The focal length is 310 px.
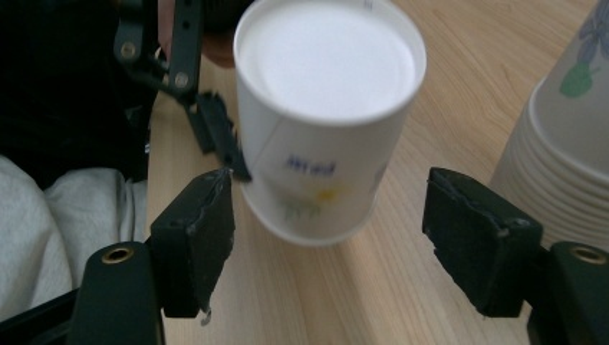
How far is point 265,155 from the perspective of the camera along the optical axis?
0.106 m

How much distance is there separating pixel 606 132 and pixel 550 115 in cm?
2.1

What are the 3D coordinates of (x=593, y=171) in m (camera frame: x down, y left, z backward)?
(0.000, -0.102, -0.109)

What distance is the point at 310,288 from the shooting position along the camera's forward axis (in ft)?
0.689

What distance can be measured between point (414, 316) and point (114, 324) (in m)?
0.179

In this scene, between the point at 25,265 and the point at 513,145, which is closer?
the point at 513,145

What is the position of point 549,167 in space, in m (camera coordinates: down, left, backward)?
(-0.002, -0.098, -0.123)

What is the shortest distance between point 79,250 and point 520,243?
11.59 inches

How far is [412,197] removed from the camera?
0.230m

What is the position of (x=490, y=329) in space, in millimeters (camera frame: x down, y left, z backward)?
(89, -105, -174)

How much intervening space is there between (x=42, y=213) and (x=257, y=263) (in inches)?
6.86

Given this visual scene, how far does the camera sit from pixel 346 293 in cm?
20.3

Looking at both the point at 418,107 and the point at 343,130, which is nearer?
the point at 343,130

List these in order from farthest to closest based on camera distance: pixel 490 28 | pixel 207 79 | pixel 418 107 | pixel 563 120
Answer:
1. pixel 207 79
2. pixel 490 28
3. pixel 418 107
4. pixel 563 120

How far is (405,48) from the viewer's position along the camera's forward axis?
0.321ft

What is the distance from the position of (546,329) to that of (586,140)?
0.259 feet

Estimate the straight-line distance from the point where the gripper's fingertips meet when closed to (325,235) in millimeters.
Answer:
30

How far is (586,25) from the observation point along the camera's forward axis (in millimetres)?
104

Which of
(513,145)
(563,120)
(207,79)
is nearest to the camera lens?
(563,120)

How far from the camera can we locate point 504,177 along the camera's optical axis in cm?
15.8

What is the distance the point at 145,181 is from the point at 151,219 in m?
0.118

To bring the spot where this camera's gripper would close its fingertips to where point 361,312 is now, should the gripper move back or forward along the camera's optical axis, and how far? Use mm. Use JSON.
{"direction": "forward", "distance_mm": 82}

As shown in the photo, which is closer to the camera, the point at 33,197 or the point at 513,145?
the point at 513,145

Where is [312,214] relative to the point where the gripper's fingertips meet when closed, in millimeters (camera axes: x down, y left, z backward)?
(10, 6, -9)

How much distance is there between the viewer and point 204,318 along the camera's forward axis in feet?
0.705

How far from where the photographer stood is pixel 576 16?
29.7cm

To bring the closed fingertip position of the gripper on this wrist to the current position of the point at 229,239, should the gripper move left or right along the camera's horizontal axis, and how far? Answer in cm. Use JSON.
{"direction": "left", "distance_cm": 3.0}
